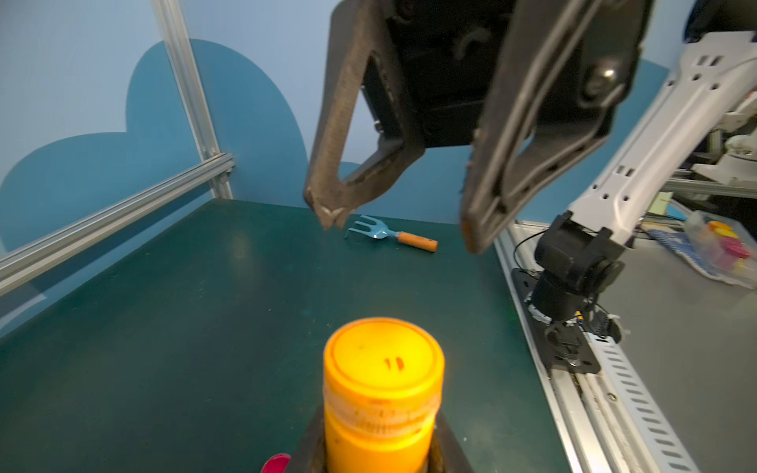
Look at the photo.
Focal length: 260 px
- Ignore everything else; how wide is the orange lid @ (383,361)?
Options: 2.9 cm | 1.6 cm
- 2.9 cm
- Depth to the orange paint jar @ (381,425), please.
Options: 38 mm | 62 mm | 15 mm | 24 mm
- 62 mm
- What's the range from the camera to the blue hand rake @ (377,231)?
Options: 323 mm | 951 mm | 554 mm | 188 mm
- 554 mm
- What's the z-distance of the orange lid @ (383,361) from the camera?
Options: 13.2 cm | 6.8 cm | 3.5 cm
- 6.8 cm
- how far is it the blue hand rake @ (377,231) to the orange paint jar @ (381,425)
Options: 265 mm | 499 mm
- 499 mm
